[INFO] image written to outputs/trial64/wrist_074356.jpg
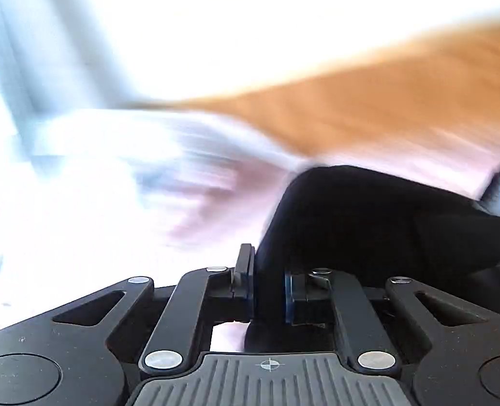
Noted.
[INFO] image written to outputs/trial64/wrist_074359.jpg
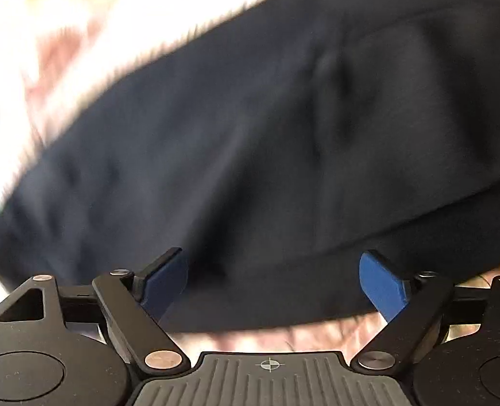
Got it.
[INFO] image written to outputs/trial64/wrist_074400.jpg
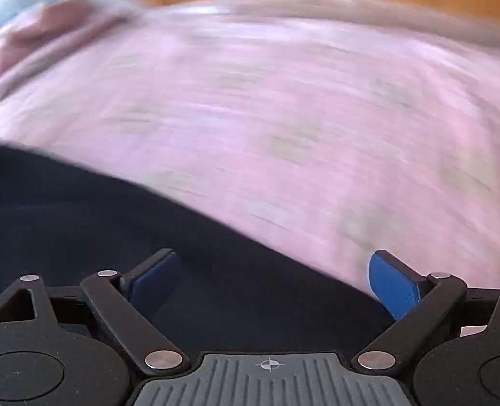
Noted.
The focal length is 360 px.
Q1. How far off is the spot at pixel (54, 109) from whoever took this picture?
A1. 44.6 cm.

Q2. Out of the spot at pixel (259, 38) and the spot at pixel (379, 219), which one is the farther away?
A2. The spot at pixel (259, 38).

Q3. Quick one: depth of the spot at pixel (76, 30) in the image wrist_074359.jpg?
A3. 68.6 cm.

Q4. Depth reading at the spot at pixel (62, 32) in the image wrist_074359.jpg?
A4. 68.4 cm.

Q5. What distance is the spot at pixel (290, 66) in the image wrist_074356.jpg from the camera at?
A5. 61.7 cm.

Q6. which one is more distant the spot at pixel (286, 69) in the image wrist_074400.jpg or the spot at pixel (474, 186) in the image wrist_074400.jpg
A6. The spot at pixel (286, 69) in the image wrist_074400.jpg.

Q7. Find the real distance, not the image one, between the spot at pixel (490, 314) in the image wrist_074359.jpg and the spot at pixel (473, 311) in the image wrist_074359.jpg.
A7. 1.1 cm.

